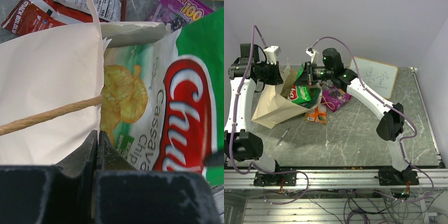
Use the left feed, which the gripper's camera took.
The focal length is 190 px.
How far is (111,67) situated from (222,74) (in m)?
0.11

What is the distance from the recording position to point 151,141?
16.5 centimetres

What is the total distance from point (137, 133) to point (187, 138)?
0.05 meters

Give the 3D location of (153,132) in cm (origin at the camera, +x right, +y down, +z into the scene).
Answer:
(3.6, 1.8, 16.4)

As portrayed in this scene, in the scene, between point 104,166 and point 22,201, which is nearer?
point 22,201

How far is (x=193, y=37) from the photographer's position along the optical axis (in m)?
0.14

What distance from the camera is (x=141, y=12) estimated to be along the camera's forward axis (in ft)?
1.43

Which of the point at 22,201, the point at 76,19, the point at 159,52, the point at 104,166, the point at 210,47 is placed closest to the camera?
the point at 22,201

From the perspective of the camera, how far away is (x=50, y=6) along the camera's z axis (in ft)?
1.18

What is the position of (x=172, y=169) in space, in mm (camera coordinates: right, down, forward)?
(50, 47, 153)

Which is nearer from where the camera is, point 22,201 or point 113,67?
point 22,201

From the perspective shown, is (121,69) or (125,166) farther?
(121,69)

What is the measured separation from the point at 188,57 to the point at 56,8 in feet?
1.07

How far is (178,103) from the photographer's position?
14.8 cm

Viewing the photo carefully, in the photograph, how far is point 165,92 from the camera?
0.523ft

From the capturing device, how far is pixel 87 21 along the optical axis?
0.37 m

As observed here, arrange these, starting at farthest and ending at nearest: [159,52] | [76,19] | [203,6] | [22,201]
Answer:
[203,6] > [76,19] > [159,52] > [22,201]

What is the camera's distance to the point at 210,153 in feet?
0.43

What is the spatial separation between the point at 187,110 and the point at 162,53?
6.0 cm

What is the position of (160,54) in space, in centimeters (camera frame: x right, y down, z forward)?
(4.4, -5.3, 17.2)

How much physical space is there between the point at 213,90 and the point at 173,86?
0.102 feet

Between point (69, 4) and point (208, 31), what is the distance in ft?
1.02

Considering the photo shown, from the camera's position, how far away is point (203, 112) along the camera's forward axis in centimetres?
13.7
